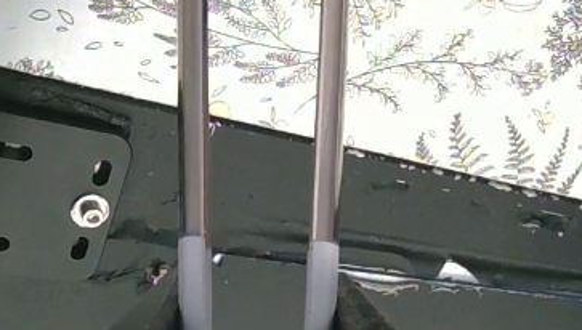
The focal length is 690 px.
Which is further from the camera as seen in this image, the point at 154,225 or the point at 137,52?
the point at 154,225

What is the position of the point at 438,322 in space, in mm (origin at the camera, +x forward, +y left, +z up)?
(389, -83, -90)

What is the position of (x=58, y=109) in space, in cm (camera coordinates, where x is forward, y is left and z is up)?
(25.7, 8.8, 2.0)

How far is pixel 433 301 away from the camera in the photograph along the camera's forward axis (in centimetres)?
38.1

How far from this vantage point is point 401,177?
334 mm

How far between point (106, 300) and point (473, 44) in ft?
0.66

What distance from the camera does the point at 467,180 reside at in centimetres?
35.1

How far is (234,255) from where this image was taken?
0.32 meters

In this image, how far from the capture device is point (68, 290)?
29.1 centimetres

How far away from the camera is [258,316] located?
0.34m

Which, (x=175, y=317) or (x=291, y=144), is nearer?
(x=175, y=317)

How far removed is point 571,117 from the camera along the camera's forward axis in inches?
14.14

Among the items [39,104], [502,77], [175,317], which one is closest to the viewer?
[175,317]

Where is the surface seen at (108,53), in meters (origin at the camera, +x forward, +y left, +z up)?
(0.256, 0.068, 0.041)

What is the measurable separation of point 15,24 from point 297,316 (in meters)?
0.19

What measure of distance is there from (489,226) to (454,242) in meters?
0.02

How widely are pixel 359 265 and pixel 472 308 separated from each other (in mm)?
88

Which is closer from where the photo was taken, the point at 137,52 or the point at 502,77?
the point at 137,52

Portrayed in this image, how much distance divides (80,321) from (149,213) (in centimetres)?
6.0

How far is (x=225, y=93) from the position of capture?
11.03 inches

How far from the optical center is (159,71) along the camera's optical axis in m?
0.27

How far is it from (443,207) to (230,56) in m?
0.14

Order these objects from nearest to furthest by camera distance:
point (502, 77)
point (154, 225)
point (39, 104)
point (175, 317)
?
1. point (175, 317)
2. point (39, 104)
3. point (154, 225)
4. point (502, 77)
